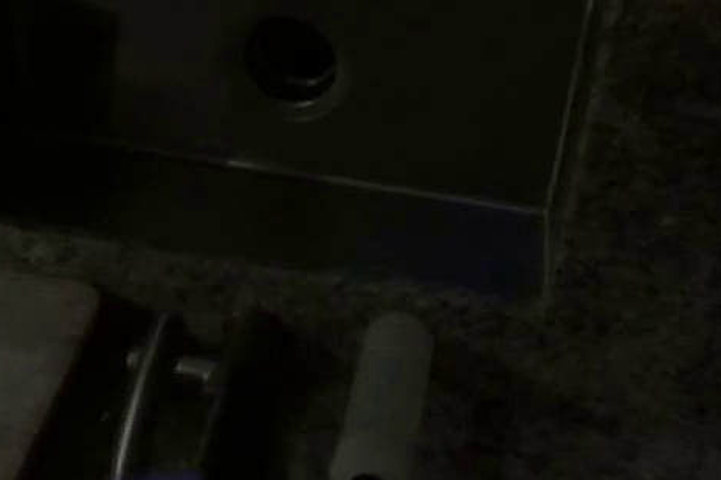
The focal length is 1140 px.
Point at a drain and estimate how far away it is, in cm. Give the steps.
Position in the image: (289, 51)
Opposite edges: (256, 25), (324, 93)
Apparent span = sqrt((324 - 256)^2 + (93 - 25)^2) = 96 px
True span: about 8.6 cm
Depth = focal length * true span / apparent span = 1140 * 8.6 / 96 = 102.1 cm
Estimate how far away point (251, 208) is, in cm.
105.4
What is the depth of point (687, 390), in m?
1.004
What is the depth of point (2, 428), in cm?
90.3
